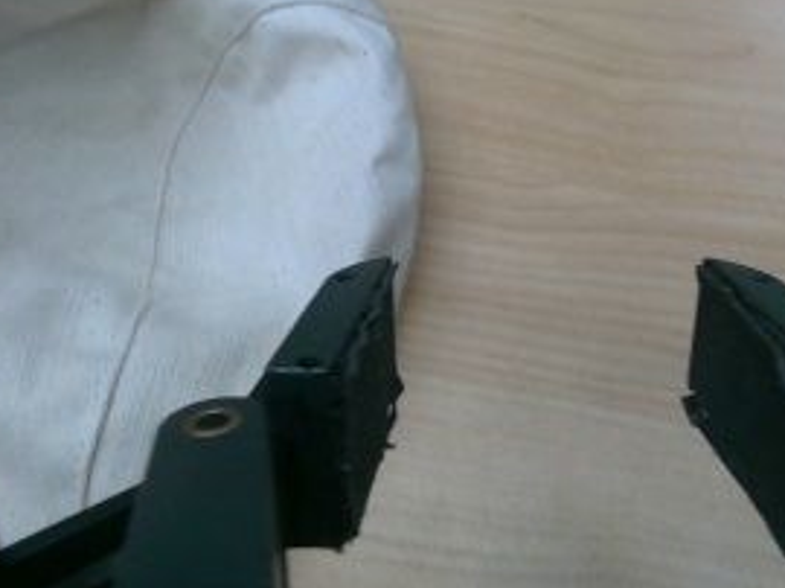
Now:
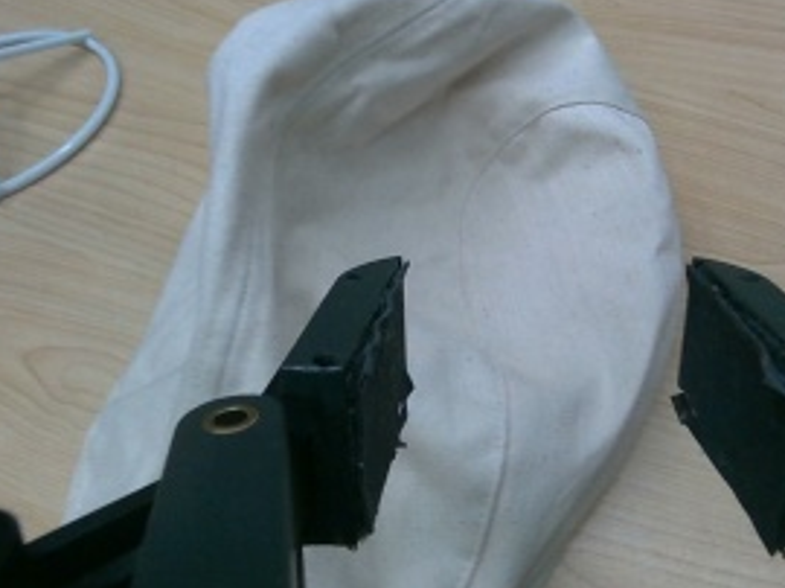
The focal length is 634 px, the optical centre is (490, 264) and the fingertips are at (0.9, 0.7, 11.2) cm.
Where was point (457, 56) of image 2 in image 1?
out of view
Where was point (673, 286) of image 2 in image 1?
[396, 202]
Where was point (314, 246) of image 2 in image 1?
out of view
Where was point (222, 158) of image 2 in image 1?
out of view
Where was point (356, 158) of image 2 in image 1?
out of view
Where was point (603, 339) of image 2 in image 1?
[307, 271]
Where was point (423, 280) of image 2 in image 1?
[103, 224]
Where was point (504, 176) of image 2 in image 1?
[227, 103]
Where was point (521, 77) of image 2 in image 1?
out of view
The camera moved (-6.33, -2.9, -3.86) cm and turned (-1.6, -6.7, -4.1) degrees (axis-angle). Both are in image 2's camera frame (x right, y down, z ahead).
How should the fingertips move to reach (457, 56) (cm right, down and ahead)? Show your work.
Same point in image 1: out of view, so can't triangulate
Depth by eye ~ 21.6 cm
Right of the camera = (x - centre x) * depth / focal length = (457 - 490) * 21.6 / 634 = -1.1 cm
Down from the camera = (y - centre y) * depth / focal length = (56 - 264) * 21.6 / 634 = -7.1 cm
Offset = (right, down, depth) - fingertips = (-1.1, -7.1, 21.6) - (0.9, 0.7, 11.2) = (-2.0, -7.8, 10.4) cm
Between the fingers? no
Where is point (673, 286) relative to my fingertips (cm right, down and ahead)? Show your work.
Same point in image 1: (396, 202)
Lens distortion: small
Without the rotation = (396, 202) rotated by (1.6, 6.7, 4.1) degrees = (476, 181)
Disparity in x = 476 - 673 = -197 px
Pixels from centre = 476 - 490 = -14 px
Depth = (focal length * move right - pixels from centre * move ahead) / disparity = (634 * (-6.33) - (-14) * (-3.86)) / (-197) = (-4013.22 - 54.04) / (-197) = -4067.26 / (-197) = 20.6 cm
Right of the camera = (x - centre x) * depth / focal length = (673 - 490) * 20.6 / 634 = 5.9 cm
Down from the camera = (y - centre y) * depth / focal length = (286 - 264) * 20.6 / 634 = 0.7 cm
Offset = (right, down, depth) - fingertips = (5.9, 0.7, 20.6) - (0.9, 0.7, 11.2) = (5.0, 0.0, 9.4) cm
Between the fingers? no
